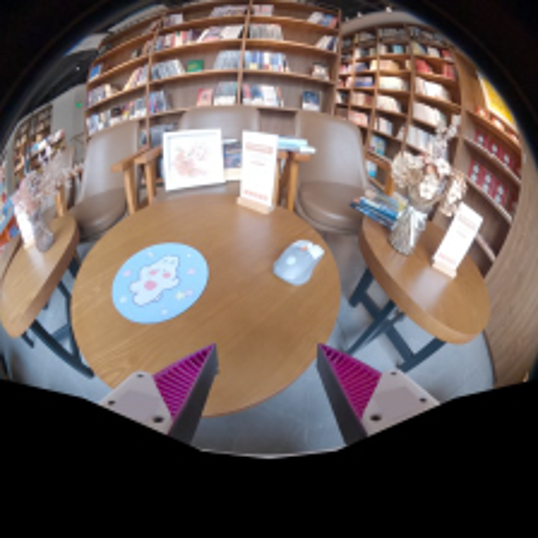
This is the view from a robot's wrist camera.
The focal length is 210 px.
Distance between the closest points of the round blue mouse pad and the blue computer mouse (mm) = 124
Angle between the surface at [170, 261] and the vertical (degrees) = 89
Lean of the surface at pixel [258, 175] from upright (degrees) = 1
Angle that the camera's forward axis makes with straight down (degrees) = 46
